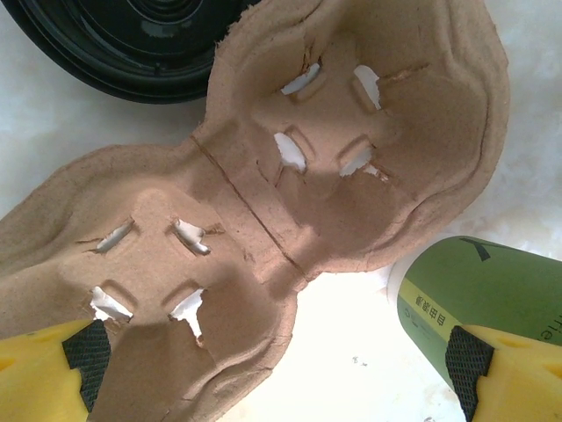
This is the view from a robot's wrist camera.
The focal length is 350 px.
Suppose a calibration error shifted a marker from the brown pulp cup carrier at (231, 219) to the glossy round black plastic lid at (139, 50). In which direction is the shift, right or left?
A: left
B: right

A

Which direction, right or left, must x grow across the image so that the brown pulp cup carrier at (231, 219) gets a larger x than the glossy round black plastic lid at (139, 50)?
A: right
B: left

A

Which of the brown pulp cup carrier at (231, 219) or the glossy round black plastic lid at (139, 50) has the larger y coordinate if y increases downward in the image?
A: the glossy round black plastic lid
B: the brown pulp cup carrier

B

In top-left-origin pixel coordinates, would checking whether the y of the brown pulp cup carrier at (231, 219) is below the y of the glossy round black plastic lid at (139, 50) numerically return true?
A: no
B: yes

A

